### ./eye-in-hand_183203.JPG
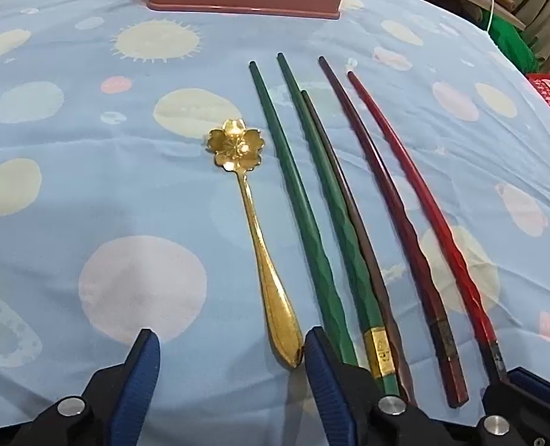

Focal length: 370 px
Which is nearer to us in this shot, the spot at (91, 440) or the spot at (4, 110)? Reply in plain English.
The spot at (91, 440) is closer to the camera.
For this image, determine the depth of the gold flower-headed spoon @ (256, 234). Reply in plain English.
Around 157 millimetres.
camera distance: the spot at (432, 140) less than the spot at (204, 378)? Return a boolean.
False
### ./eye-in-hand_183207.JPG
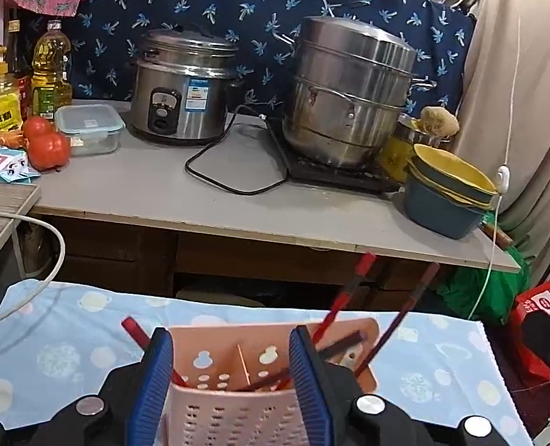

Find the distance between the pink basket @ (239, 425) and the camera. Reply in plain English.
261 millimetres from the camera.
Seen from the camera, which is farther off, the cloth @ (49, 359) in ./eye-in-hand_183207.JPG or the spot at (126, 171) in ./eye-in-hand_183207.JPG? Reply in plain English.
That would be the spot at (126, 171) in ./eye-in-hand_183207.JPG.
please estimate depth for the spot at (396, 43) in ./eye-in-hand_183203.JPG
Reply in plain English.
Its depth is about 319 millimetres.
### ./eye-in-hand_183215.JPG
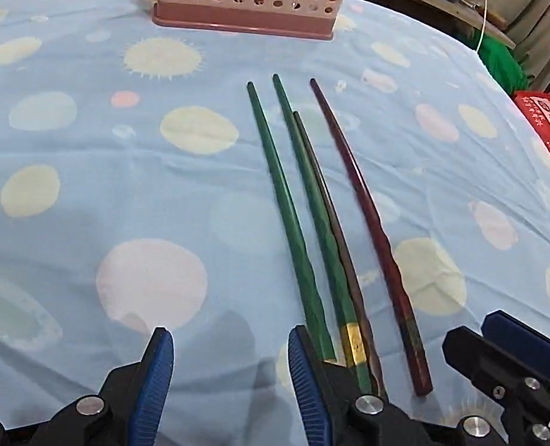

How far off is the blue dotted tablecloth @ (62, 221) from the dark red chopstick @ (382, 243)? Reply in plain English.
About 170 millimetres apart.
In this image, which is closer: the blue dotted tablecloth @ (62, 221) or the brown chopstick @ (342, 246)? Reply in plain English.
Looks like the blue dotted tablecloth.
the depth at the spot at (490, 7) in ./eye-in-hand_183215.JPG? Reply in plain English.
The camera is 995 millimetres from the spot at (490, 7) in ./eye-in-hand_183215.JPG.
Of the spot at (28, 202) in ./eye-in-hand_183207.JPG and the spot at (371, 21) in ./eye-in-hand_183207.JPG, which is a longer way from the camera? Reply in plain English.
The spot at (371, 21) in ./eye-in-hand_183207.JPG.
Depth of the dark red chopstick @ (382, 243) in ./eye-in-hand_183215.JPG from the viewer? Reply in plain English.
Around 201 millimetres.
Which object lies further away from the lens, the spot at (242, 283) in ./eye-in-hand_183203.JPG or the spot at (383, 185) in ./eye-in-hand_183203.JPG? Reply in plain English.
That would be the spot at (383, 185) in ./eye-in-hand_183203.JPG.
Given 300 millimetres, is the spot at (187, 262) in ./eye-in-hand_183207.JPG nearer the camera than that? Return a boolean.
False
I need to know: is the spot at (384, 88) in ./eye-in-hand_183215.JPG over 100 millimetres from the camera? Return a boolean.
True
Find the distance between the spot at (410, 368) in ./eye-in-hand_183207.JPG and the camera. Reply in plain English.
That's 463 millimetres.
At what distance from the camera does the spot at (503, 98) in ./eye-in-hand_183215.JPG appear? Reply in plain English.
About 434 millimetres.
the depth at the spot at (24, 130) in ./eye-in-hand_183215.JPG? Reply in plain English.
The depth is 185 millimetres.
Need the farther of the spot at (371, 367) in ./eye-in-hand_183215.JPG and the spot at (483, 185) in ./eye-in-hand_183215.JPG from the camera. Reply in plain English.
My answer is the spot at (483, 185) in ./eye-in-hand_183215.JPG.
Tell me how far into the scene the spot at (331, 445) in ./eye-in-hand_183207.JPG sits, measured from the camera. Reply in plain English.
About 69 millimetres.
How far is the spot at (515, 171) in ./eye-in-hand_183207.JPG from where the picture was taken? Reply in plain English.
I'd say 1090 millimetres.
